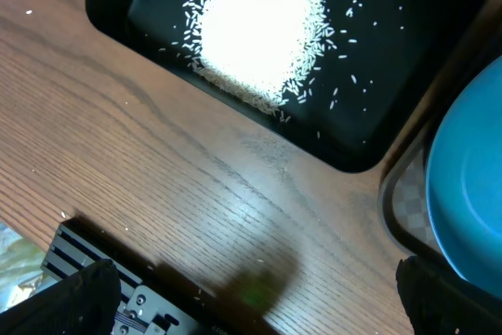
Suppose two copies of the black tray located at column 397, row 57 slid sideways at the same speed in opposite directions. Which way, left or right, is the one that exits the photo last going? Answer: left
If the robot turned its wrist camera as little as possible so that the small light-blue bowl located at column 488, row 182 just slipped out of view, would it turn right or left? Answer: left
